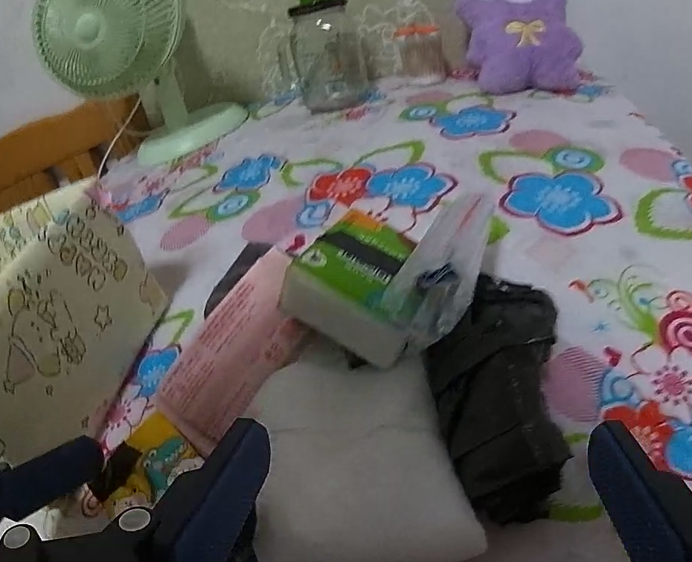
further back: the spot at x=489, y=320 or the spot at x=478, y=224 = the spot at x=478, y=224
the spot at x=152, y=228 observed depth = 40cm
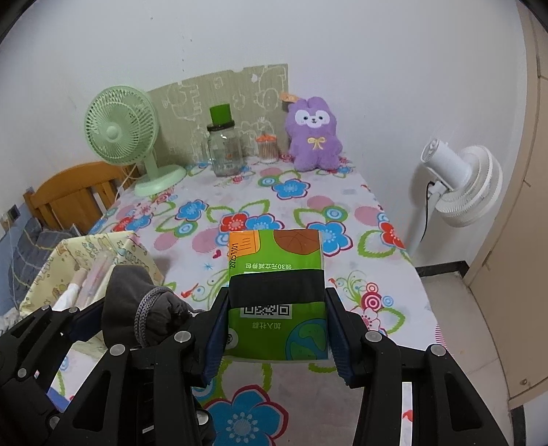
further back: the spot at x=229, y=221 or the spot at x=449, y=167 = the spot at x=449, y=167
the spot at x=406, y=326 observed depth = 21cm
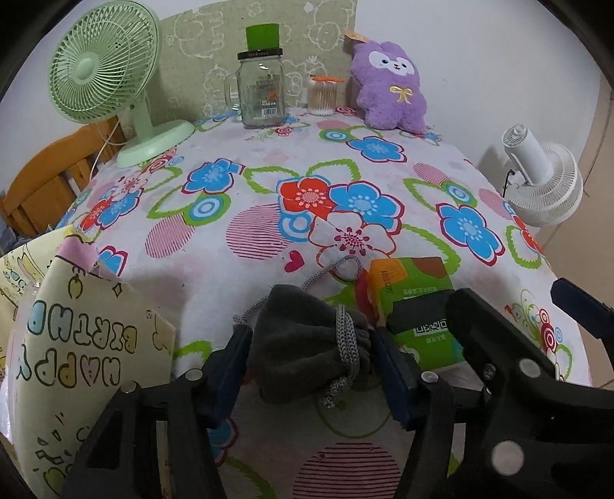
further back: the spot at x=492, y=187 or the spot at x=283, y=364 = the spot at x=492, y=187
the spot at x=385, y=133 observed depth = 33cm
